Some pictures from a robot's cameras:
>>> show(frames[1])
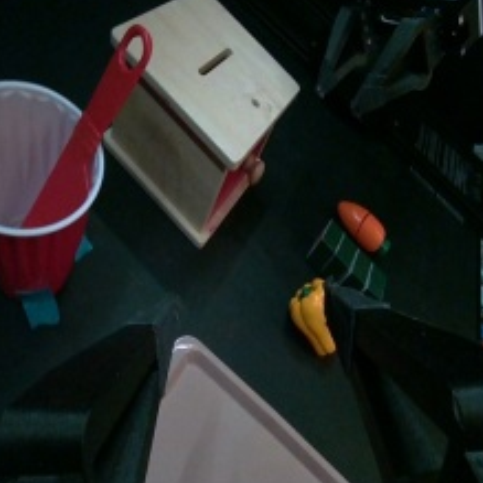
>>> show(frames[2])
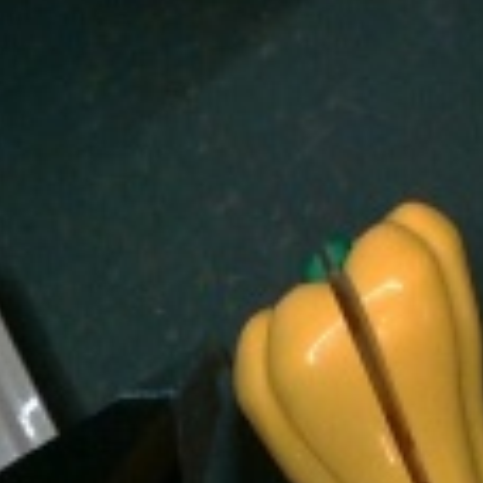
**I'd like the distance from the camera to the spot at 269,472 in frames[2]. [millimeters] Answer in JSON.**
{"result_mm": 156}

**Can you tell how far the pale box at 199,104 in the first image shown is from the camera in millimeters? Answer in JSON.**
{"result_mm": 316}

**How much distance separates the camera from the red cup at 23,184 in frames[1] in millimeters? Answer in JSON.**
{"result_mm": 291}

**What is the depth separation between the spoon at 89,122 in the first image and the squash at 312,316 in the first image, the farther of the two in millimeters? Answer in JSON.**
{"result_mm": 89}

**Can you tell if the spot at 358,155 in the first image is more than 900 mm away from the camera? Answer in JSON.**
{"result": false}

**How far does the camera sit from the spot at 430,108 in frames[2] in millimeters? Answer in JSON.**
{"result_mm": 164}

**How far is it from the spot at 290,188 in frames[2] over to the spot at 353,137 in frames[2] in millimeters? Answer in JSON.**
{"result_mm": 19}

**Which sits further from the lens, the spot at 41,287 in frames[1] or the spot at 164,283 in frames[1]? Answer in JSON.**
{"result": "spot at 164,283 in frames[1]"}

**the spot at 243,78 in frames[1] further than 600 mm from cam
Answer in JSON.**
{"result": false}

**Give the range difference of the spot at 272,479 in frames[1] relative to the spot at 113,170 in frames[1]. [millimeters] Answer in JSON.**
{"result_mm": -74}

